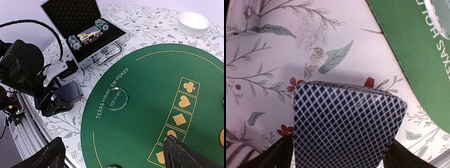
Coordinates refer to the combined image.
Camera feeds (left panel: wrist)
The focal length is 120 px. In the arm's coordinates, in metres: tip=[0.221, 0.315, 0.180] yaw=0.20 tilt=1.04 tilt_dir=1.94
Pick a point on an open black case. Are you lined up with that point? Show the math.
Open black case: at (87, 35)
Spot straight below the gripper: (135, 147)
Offset right in the image ≈ -0.139 m
Offset up in the image ≈ 0.405 m
Image right, in the arm's axes = (cos(yaw), sin(yaw)) = (cos(0.20), sin(0.20)) = (0.980, 0.199)
Image up, in the arm's axes = (-sin(yaw), cos(yaw)) = (-0.199, 0.980)
Move = offset right × image right + offset up × image up = -0.139 × (0.980, 0.199) + 0.405 × (-0.199, 0.980) = (-0.217, 0.369) m
Goal = tip + move = (0.221, 0.315) + (-0.217, 0.369) = (0.004, 0.684) m
Length of the move = √((-0.217)² + 0.369²) = 0.428 m
Lined up (within 0.02 m)? 0.428 ≥ 0.02, so no
